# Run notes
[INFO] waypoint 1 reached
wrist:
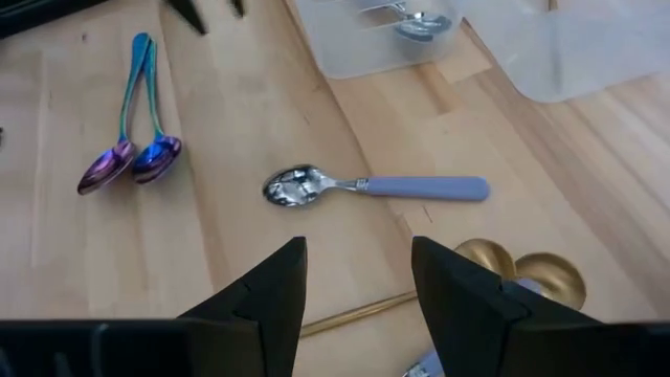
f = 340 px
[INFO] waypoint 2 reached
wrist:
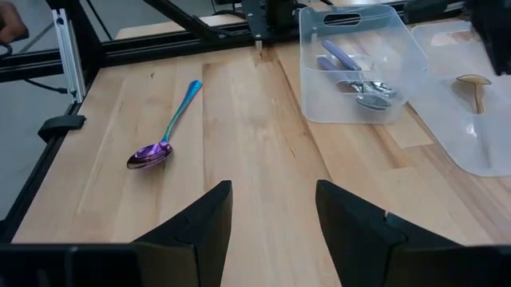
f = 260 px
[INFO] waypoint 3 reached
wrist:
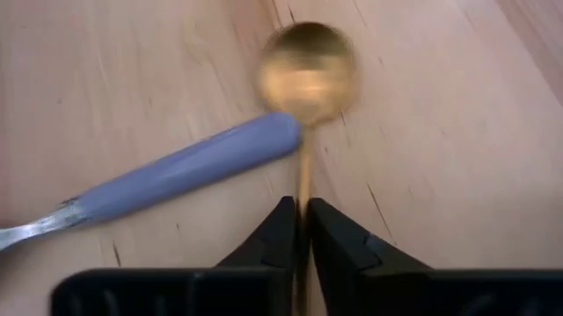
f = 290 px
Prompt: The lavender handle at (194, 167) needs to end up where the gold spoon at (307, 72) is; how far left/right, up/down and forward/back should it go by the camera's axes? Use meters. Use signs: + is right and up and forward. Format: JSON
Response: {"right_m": 0.045, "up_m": 0.040, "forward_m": 0.010}

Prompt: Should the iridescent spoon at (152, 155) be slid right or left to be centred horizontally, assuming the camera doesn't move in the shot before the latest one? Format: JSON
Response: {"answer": "right"}

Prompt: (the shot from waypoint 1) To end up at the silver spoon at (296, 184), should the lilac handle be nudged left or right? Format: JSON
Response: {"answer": "left"}

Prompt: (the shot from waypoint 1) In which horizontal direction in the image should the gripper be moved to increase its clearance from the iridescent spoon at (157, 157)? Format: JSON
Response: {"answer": "right"}

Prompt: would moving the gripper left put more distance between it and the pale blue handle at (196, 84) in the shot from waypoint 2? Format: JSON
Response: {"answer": false}

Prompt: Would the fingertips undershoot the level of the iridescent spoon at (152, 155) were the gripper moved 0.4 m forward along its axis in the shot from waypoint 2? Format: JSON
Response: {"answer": false}

